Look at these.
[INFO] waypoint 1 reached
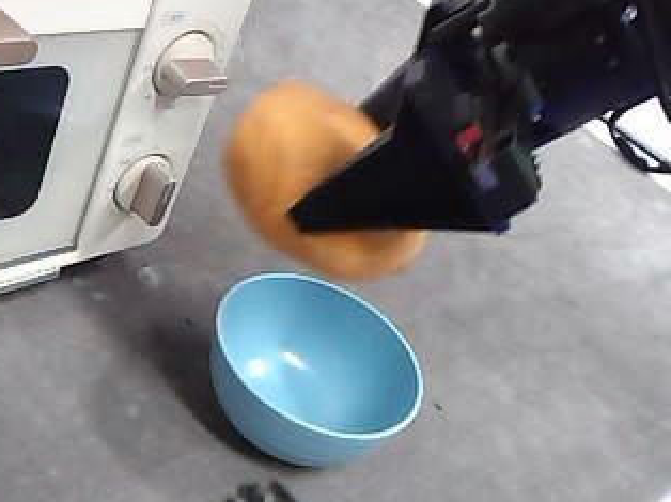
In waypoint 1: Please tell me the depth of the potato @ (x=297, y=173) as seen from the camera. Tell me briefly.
Somewhere near 44 centimetres.
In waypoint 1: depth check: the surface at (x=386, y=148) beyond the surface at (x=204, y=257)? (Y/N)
N
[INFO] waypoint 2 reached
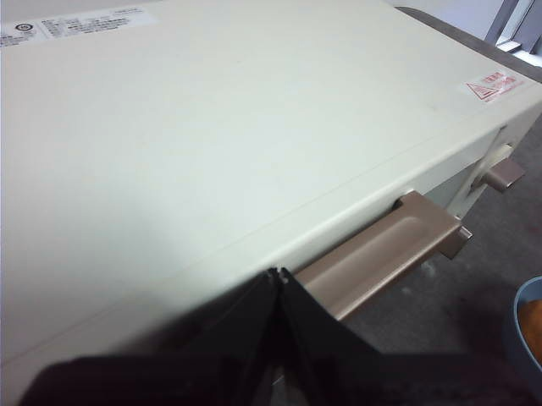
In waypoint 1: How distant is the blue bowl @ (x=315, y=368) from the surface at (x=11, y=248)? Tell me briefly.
18 centimetres or so.
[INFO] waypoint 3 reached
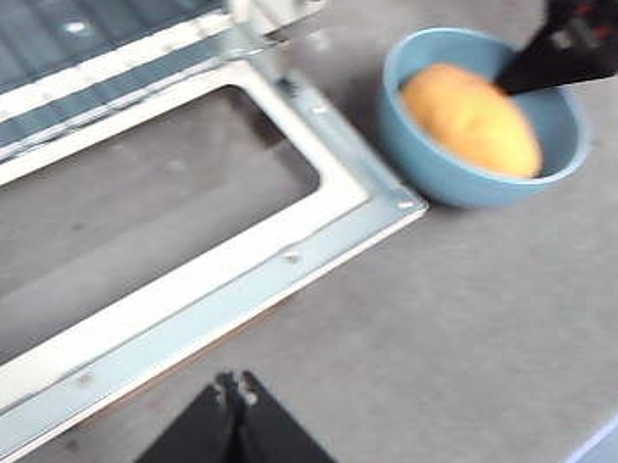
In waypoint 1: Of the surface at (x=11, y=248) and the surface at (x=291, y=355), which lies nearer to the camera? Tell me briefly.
The closer one is the surface at (x=11, y=248).
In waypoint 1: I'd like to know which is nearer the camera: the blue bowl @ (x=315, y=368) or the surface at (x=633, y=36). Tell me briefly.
The surface at (x=633, y=36) sits closer.
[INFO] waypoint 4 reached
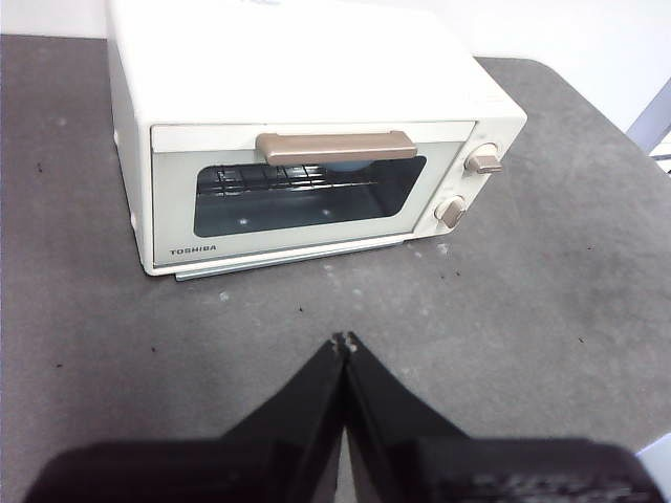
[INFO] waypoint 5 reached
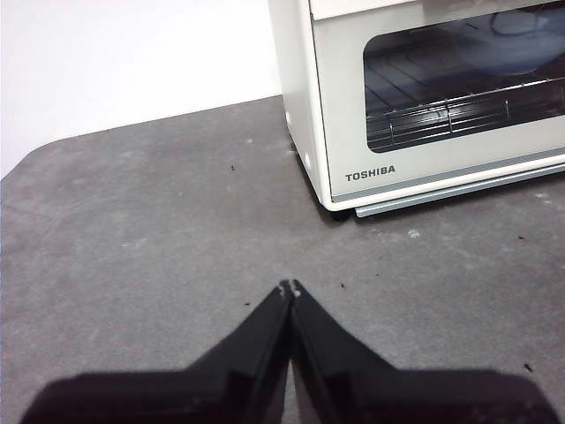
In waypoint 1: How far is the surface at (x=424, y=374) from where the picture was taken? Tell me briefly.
It's 63 centimetres away.
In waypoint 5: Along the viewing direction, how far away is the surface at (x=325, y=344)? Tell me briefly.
About 9 centimetres.
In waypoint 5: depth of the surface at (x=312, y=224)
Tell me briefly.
It's roughly 37 centimetres from the lens.
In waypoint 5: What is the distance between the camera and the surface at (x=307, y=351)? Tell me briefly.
About 9 centimetres.
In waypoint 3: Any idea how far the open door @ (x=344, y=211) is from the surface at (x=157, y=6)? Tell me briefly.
It's about 18 centimetres.
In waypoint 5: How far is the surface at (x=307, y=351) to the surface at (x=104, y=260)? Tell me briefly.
I'd say 34 centimetres.
